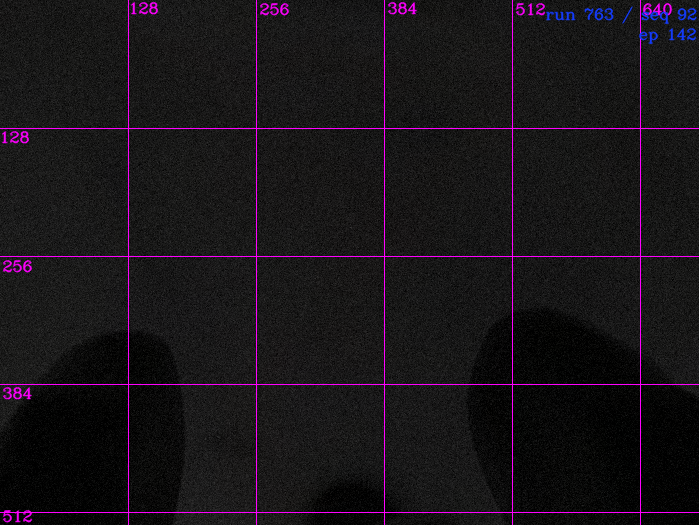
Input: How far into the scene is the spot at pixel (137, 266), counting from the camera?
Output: 64.3 cm
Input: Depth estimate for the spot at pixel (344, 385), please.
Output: 64.0 cm
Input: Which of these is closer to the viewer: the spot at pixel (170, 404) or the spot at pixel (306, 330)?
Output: The spot at pixel (170, 404)
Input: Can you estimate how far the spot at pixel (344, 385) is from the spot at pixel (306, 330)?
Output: 4.4 cm
